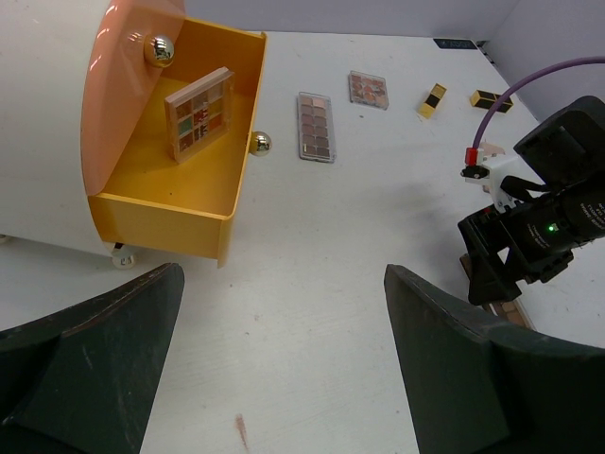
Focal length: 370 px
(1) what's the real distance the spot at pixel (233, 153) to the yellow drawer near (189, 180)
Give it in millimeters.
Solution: Roughly 55 millimeters in a straight line.
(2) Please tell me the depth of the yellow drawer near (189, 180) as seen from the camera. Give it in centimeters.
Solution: That's 34.7 centimeters.
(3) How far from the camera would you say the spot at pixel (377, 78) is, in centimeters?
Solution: I'd estimate 65.6 centimeters.
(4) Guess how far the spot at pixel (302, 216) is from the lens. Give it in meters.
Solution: It's roughly 0.477 meters from the lens.
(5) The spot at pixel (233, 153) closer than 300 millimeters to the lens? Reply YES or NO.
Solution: NO
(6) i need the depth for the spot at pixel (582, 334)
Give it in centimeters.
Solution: It's roughly 49.0 centimeters from the lens.
